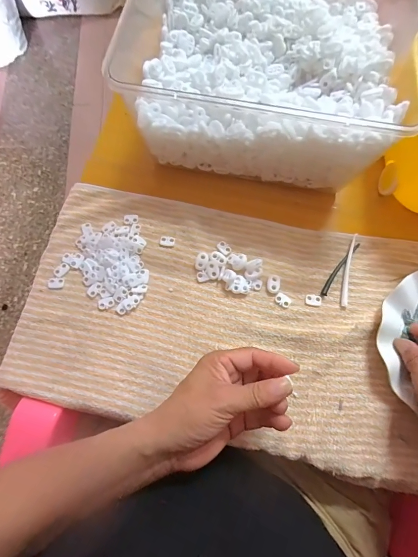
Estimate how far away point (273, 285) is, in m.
0.365
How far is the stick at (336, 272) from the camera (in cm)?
37.4
